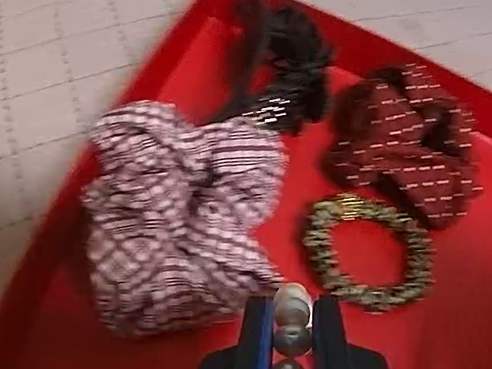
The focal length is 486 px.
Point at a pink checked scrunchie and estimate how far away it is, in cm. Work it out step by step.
Position in the image: (179, 217)
Edges: (176, 328), (186, 118)
Apparent size = √((186 - 176)² + (328 - 118)²) = 210 px
Actual size ≈ 7.6 cm
Distance = focal length × actual size / apparent size = 486 × 7.6 / 210 = 17.6 cm
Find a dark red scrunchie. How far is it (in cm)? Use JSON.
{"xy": [404, 146], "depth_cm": 21.9}
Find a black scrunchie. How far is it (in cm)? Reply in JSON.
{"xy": [278, 67], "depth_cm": 22.2}
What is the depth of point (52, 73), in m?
0.22
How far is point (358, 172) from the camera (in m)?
0.22
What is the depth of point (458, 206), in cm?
22.8
